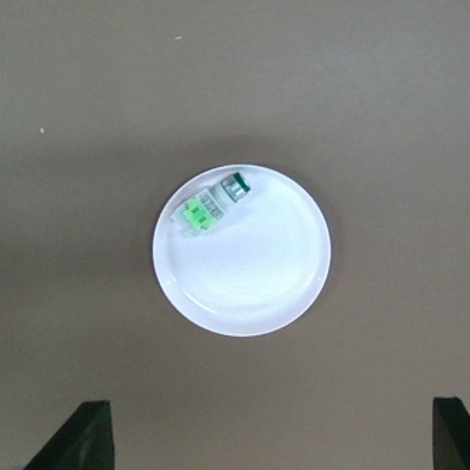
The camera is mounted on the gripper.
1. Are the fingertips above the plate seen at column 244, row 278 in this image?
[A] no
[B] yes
[A] no
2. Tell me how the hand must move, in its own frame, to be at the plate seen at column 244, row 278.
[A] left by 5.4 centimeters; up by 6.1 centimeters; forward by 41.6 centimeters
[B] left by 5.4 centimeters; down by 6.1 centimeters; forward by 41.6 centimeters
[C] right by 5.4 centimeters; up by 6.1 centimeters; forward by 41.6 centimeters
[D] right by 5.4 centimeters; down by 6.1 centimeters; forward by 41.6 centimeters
[B] left by 5.4 centimeters; down by 6.1 centimeters; forward by 41.6 centimeters
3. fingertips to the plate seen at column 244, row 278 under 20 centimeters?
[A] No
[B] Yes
[A] No
